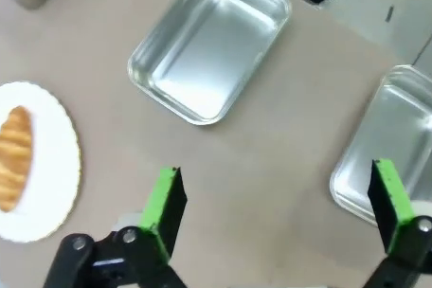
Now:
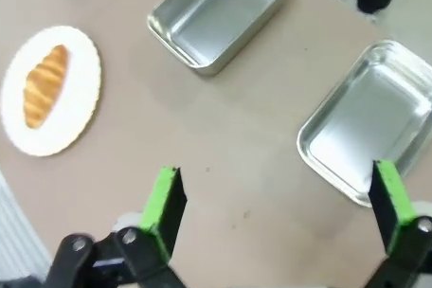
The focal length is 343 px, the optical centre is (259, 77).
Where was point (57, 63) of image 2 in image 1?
[20, 131]
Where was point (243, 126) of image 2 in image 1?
[259, 175]
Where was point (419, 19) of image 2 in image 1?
[364, 3]
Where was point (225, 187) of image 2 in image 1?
[253, 242]
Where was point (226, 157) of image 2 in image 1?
[248, 211]
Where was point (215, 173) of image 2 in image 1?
[240, 230]
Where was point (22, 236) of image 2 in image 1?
out of view
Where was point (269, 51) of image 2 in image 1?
[272, 86]
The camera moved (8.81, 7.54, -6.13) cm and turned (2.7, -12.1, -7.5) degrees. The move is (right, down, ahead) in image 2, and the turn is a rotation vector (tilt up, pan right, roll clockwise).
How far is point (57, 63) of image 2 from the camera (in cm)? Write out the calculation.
Match in image 1: (20, 131)
Lens distortion: too large to triangulate
Estimated depth ≈ 48.8 cm
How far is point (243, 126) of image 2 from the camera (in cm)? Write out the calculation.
Match in image 1: (259, 175)
Lens distortion: small
With the camera's turn undone = (259, 175) rotated by (-2.7, 12.1, 7.5) degrees = (318, 199)
Shift in x = 318 - 243 = 75 px
Pixels from centre = 318 - 259 = 59 px
Depth = (focal length × move right - pixels from centre × move ahead) / shift = (343 × 8.81 - 59 × (-6.13)) / 75 = (3021.83 - (-361.67)) / 75 = 3383.5 / 75 = 45.1 cm
